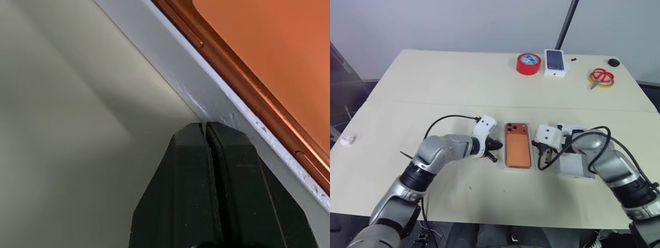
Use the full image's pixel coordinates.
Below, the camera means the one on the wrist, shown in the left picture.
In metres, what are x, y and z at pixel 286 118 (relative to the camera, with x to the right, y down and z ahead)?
(0.031, -0.001, 0.088)

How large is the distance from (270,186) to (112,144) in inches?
1.77

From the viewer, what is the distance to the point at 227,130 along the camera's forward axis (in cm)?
8.2

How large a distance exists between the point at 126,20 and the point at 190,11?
0.02 m

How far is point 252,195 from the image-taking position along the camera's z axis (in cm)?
6.4

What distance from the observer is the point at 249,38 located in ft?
0.30

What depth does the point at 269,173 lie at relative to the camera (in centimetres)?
7.0

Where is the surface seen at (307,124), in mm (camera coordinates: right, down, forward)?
(37, 0, 90)

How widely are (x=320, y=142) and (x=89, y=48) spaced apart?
6.8 cm

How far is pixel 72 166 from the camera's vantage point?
0.09m

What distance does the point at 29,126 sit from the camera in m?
0.09

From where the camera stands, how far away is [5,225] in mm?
84

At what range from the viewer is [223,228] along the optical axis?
63 mm

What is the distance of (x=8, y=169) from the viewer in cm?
8.7

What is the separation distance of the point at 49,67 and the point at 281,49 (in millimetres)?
64

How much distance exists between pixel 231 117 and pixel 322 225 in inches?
1.45

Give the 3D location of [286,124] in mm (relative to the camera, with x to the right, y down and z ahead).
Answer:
(30, 0, 88)
